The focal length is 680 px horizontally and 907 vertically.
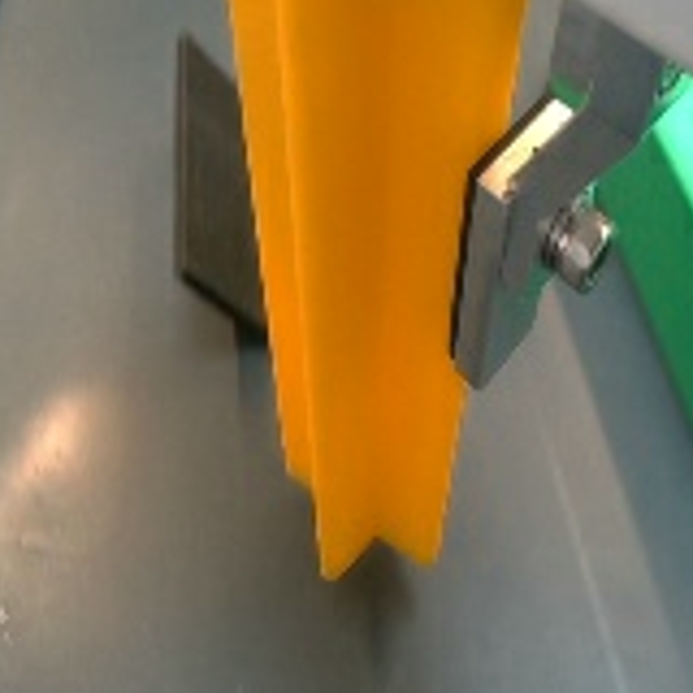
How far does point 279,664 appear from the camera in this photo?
0.212 meters

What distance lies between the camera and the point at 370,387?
168 mm

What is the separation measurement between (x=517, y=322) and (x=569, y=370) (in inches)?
5.12

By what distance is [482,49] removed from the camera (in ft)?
0.372

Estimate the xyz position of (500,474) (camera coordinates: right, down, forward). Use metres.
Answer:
(0.056, 0.035, 0.244)

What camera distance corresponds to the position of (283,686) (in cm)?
20.8

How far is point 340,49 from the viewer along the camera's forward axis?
10.7 cm

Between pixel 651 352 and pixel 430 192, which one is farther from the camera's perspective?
pixel 651 352

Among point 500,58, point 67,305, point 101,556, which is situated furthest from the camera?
point 67,305

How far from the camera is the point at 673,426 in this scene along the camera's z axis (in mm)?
252

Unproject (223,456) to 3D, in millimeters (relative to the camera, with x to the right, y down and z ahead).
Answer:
(-45, 31, 250)

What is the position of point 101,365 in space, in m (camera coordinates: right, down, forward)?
(-0.098, 0.006, 0.272)

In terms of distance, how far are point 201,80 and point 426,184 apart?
0.209 metres

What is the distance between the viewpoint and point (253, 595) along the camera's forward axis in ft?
0.733

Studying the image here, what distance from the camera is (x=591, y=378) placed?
0.264m

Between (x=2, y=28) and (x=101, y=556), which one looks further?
(x=2, y=28)

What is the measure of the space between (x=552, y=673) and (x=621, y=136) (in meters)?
0.144

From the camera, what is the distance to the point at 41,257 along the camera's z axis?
0.989ft

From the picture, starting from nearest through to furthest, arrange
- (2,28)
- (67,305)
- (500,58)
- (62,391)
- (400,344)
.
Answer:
(500,58)
(400,344)
(62,391)
(67,305)
(2,28)

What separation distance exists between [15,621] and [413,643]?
5.13 inches

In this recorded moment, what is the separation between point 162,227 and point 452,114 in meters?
0.216

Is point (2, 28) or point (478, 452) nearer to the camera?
point (478, 452)

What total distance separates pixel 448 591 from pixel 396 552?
0.020 meters
